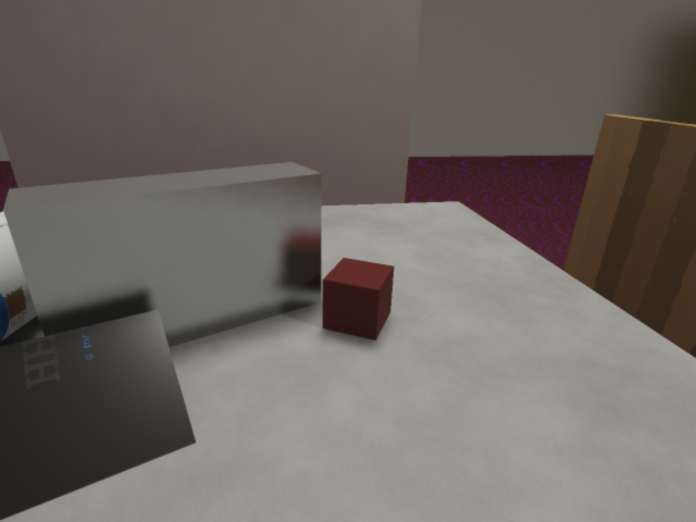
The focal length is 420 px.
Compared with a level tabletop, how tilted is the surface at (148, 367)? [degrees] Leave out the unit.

27

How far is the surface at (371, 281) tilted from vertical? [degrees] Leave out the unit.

90

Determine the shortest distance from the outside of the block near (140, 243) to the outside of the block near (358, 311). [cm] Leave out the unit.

1.5

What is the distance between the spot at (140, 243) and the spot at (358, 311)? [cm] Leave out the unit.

13.2

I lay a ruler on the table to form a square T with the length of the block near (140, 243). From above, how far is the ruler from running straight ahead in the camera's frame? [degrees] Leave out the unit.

33

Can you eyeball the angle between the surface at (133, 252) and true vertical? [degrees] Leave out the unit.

0

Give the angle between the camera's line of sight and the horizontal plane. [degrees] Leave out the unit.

24

